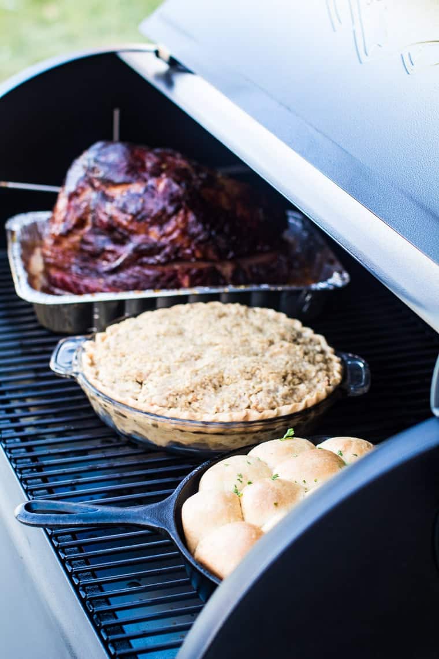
Q1. How long would a straight line from point column 398, row 520 to the cast iron skillet @ column 136, row 517 be? I need it in inches. Leave out the unit.
A1. 8.3

Q2. distance camera the aluminum roasting pan
I need it in inches. Leave out the unit.
A2. 50.1

Q3. Not the pixel distance, the real one: how far is the glass pie dish @ column 189, row 428 from point column 337, row 121? I need it in inches. Leave out the unit.
A3. 11.7

Q4. How far off is the glazed meat @ column 159, row 225 from the aluminum roasting pan @ column 142, row 300? I need it in inches. Leave out the unit.
A4. 4.2

